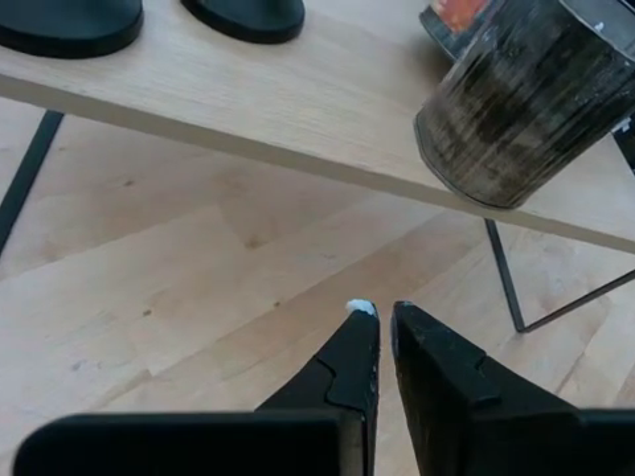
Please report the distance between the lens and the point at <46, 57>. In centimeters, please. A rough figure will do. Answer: 17 centimeters
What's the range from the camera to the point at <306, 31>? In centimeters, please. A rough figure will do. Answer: 24 centimeters
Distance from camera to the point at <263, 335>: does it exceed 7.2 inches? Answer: yes
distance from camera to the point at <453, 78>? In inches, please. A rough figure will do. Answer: 8 inches
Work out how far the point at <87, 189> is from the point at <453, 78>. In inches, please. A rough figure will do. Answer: 10 inches
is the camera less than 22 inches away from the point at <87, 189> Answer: yes
